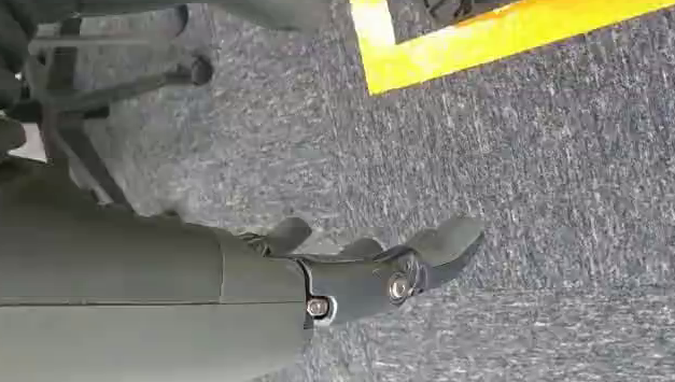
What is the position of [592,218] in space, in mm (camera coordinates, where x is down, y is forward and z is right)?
(31, 496, 279)

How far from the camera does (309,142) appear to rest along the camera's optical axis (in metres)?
0.70

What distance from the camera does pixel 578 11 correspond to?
47.3 centimetres

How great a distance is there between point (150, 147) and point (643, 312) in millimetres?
845

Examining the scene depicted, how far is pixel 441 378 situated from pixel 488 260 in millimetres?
189

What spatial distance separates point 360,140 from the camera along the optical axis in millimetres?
649

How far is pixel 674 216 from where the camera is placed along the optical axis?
17.79 inches

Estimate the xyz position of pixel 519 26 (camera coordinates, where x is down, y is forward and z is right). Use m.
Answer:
(-0.183, 0.509, 0.202)

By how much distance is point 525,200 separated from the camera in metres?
0.53

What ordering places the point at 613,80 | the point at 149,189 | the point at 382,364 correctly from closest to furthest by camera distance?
1. the point at 613,80
2. the point at 382,364
3. the point at 149,189

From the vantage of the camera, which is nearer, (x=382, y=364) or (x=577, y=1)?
(x=577, y=1)

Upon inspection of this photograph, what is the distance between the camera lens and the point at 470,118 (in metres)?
0.56

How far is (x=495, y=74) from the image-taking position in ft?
1.74

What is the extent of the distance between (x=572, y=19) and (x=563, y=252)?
25.3 centimetres

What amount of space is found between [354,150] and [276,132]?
14.6 centimetres

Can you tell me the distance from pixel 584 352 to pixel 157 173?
779mm

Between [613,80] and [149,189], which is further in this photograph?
[149,189]

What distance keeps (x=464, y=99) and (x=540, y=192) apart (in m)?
0.14

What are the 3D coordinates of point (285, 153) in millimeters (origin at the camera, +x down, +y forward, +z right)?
(-58, 729, -79)

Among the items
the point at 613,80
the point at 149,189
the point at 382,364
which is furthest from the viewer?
the point at 149,189

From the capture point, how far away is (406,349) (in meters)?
0.66

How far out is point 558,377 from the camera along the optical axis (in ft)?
1.79
